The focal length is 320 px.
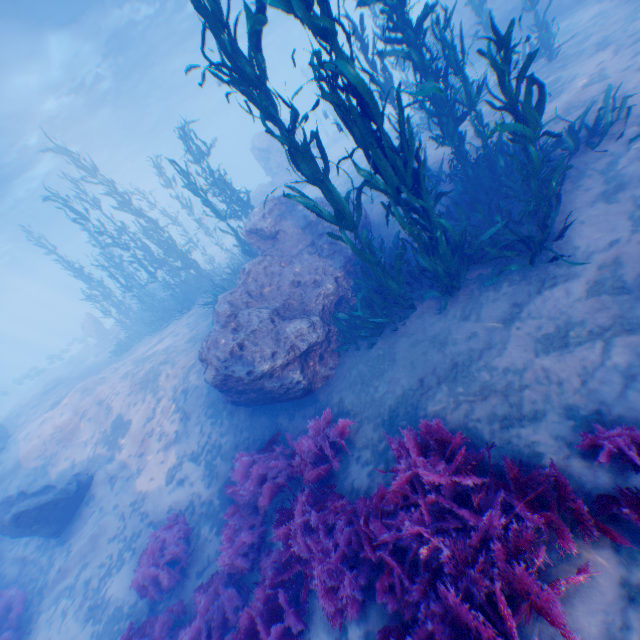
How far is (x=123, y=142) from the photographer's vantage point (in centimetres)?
3183

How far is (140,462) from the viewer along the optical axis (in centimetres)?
897

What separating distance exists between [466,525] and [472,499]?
0.25m

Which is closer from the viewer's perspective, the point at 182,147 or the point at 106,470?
the point at 106,470

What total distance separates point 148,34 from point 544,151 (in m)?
25.4

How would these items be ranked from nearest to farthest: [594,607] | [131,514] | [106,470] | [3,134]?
[594,607] < [131,514] < [106,470] < [3,134]

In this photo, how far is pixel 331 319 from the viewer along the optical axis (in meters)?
7.86

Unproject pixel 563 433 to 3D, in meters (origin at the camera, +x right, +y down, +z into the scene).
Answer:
(2.63, 1.23, 3.46)

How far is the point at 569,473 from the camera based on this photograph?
10.4 ft

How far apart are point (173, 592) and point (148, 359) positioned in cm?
767

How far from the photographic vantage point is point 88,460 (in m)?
10.2

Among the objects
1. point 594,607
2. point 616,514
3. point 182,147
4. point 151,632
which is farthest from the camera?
point 182,147

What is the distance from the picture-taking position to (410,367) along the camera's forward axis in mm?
5746

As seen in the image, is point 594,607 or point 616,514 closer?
point 594,607

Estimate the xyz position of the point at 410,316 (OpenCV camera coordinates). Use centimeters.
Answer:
(190, -7, 671)

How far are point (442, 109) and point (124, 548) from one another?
1190cm

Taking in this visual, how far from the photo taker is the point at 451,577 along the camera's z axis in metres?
2.81

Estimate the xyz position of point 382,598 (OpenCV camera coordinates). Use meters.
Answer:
(0.66, 2.94, 3.37)

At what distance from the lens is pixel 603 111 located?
551 cm

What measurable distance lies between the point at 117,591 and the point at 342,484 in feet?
20.4

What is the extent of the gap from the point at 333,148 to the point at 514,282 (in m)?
32.0

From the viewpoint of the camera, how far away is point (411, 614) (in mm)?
3035
